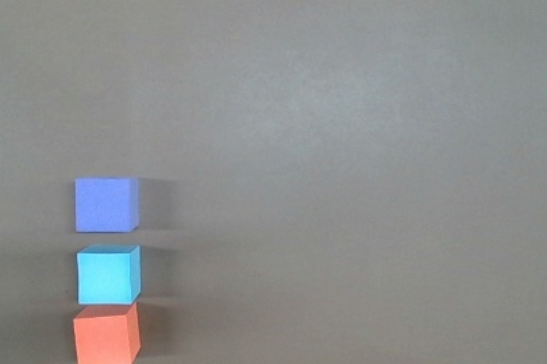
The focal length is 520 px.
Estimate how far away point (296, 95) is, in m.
0.635
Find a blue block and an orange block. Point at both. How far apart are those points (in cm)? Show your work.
Blue block: at (110, 270), depth ≈ 60.9 cm
Orange block: at (104, 328), depth ≈ 60.4 cm
Difference in the image plane ≈ 6.7 cm
Depth difference = 60.9 - 60.4 = 0.5 cm
Straight-line distance = √(difference in the image plane² + depth difference²) = √(6.7² + 0.5²) = 6.7 cm
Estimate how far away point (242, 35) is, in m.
0.626
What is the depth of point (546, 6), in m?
0.627
